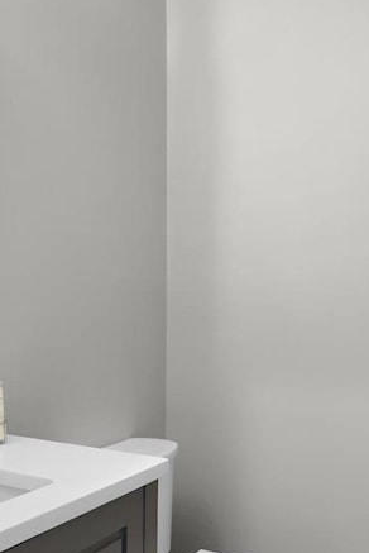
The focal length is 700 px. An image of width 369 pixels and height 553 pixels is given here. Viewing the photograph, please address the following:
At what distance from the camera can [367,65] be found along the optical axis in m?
2.22

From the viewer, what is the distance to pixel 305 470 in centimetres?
228

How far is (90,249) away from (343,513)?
1.14 meters

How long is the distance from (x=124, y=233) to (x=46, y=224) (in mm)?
418

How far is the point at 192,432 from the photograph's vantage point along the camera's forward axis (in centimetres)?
247

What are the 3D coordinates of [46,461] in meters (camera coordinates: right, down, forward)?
(-0.27, 0.36, 1.35)

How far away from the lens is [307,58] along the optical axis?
231 cm

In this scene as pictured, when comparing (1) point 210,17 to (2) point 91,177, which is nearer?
(2) point 91,177

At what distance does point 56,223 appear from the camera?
75.3 inches

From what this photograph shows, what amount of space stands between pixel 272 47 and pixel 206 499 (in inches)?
61.2

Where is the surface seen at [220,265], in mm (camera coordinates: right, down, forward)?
(122, -39, 2437)

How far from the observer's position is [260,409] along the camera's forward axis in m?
2.36

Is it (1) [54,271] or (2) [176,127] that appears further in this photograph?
(2) [176,127]

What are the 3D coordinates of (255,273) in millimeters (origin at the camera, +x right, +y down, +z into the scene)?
(237, -8, 2379)

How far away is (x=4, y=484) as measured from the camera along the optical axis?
1.27 m

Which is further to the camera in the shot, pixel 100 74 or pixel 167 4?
pixel 167 4

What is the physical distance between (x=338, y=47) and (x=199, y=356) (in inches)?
44.0

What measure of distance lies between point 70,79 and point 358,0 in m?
0.95

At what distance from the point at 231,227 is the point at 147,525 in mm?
1272

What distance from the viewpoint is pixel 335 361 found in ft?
7.38

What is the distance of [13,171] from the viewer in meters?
1.76
